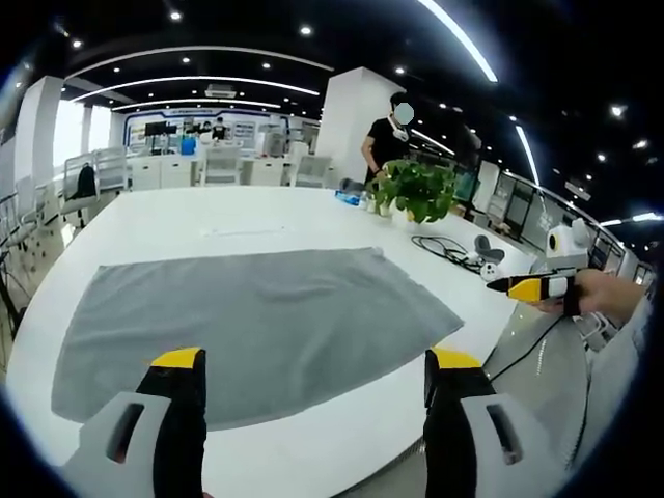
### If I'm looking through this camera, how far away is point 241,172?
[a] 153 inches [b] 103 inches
b

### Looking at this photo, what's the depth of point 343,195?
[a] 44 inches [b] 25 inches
a

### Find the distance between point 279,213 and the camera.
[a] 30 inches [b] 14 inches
a

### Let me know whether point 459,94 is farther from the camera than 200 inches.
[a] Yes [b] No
b

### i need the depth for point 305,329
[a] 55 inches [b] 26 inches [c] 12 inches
c

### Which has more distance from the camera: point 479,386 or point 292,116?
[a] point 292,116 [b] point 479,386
a

